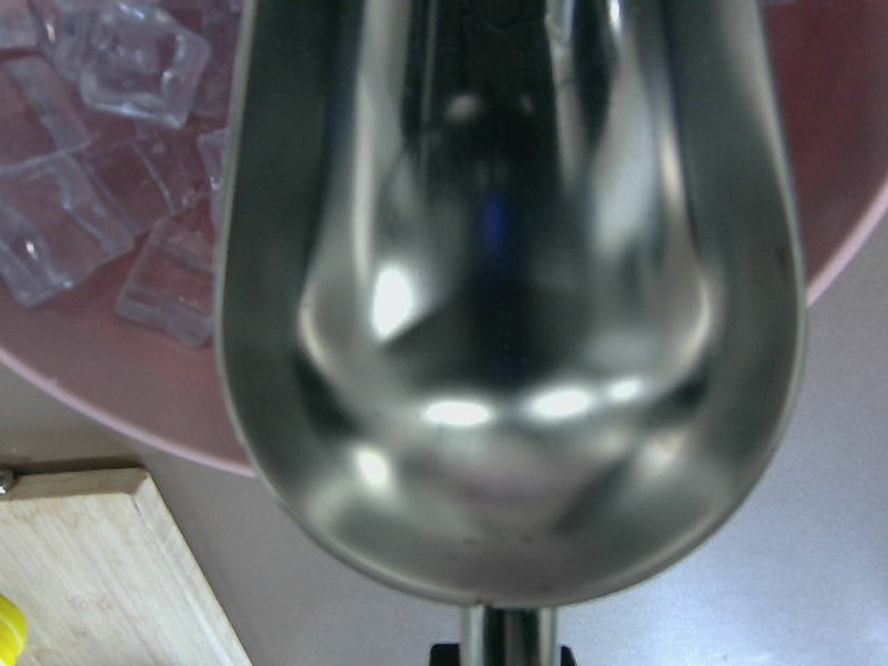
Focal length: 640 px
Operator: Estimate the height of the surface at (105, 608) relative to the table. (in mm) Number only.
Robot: 17
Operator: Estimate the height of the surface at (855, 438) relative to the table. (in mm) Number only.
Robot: 0
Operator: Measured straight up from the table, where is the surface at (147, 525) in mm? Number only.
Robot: 17
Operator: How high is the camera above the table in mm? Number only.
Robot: 207
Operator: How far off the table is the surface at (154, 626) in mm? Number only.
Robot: 17
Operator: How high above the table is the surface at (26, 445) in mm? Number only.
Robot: 0
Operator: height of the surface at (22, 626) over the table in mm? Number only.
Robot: 21
